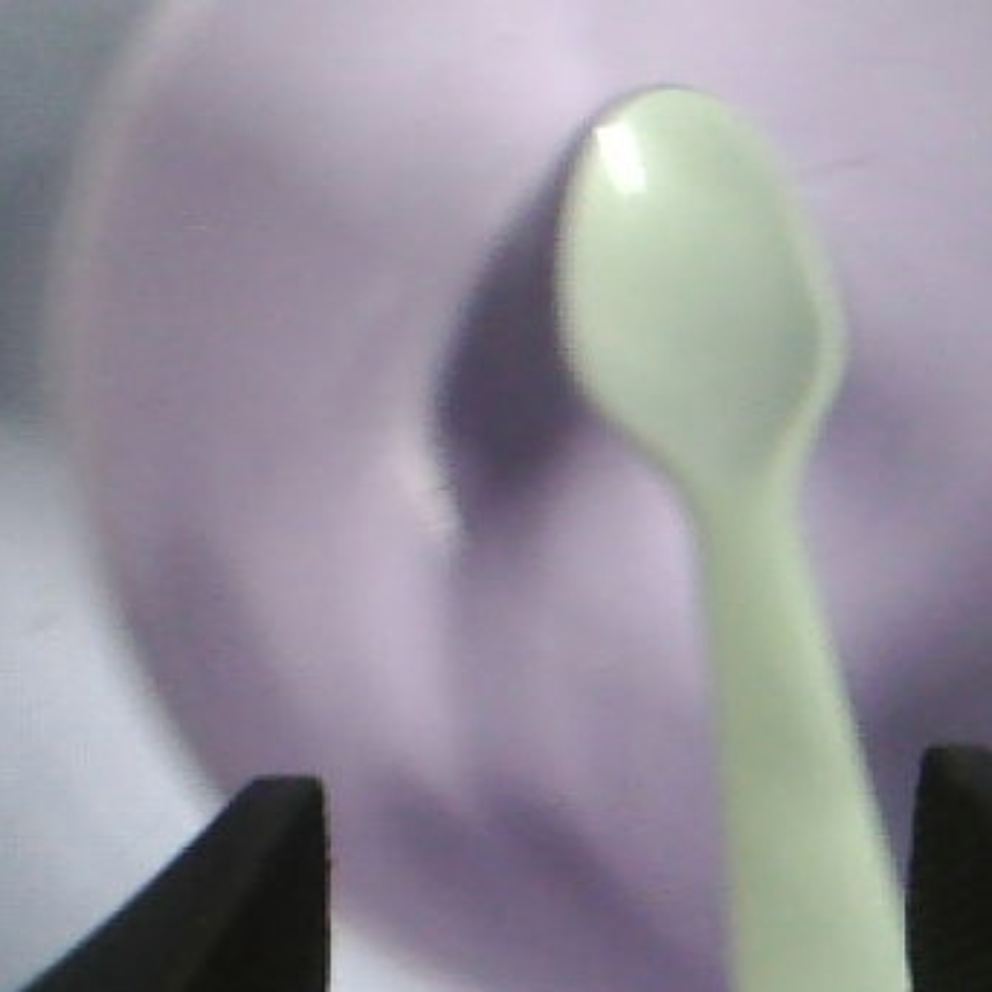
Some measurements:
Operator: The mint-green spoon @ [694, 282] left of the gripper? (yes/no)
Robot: No
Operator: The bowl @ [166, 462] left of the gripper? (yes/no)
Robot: Yes
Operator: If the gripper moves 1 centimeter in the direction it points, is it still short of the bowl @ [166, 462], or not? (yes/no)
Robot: Yes
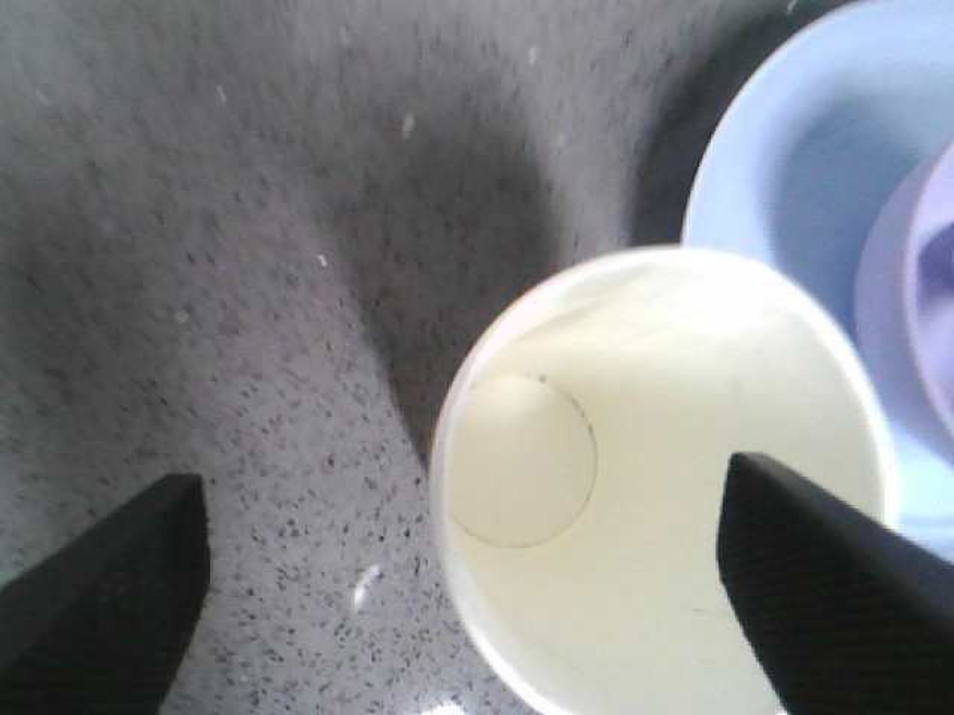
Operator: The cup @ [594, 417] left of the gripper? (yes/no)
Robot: No
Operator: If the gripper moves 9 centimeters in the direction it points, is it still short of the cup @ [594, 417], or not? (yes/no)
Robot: Yes
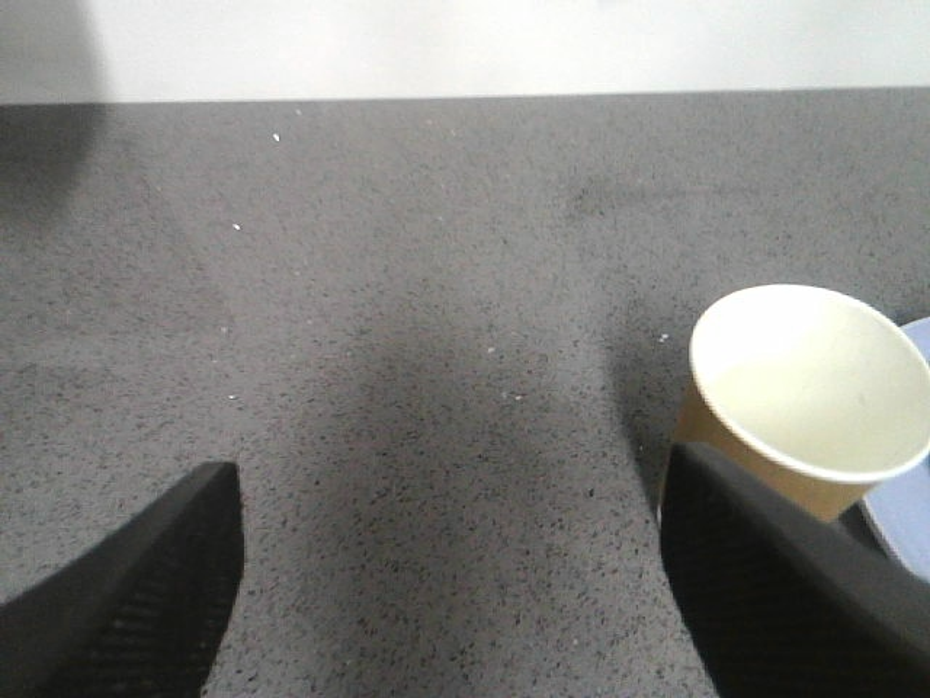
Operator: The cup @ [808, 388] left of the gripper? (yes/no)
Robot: No
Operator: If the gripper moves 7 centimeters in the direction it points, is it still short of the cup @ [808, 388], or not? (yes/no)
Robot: Yes
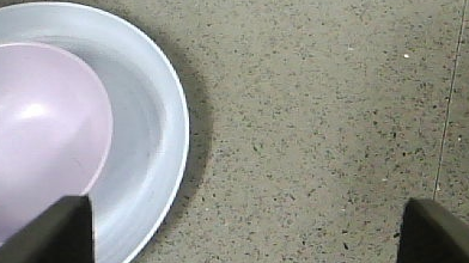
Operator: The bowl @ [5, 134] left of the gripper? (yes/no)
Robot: Yes
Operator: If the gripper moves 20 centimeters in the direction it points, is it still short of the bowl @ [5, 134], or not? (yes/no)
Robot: Yes
